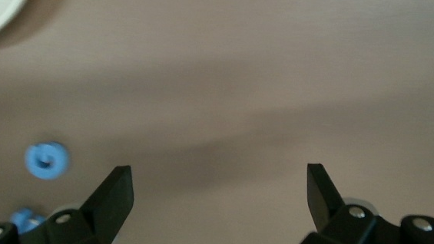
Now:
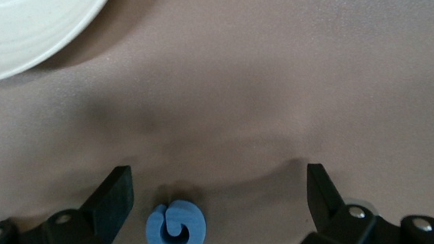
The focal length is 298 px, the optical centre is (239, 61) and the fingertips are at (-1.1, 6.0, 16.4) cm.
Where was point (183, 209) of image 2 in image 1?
[52, 146]
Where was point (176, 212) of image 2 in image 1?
[48, 148]
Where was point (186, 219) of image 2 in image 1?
[53, 152]
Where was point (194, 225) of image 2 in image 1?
[58, 157]
